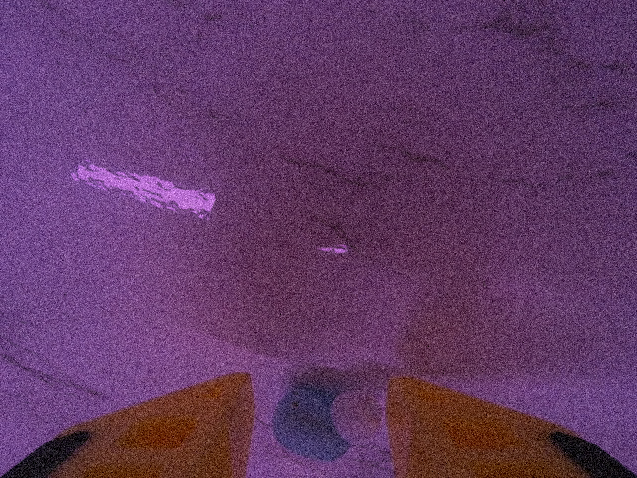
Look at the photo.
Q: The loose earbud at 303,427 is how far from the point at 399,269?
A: 4.6cm
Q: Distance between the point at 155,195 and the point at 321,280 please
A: 3.8cm
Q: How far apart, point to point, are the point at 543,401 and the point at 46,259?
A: 12.6cm
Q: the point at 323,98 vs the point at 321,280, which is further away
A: The point at 321,280
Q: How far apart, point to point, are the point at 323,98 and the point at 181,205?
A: 3.6cm
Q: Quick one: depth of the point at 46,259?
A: 9.1cm
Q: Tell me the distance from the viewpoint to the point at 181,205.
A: 7.9cm
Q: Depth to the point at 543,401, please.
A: 9.8cm
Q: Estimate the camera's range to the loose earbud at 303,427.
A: 9.5cm
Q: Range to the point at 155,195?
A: 7.9cm
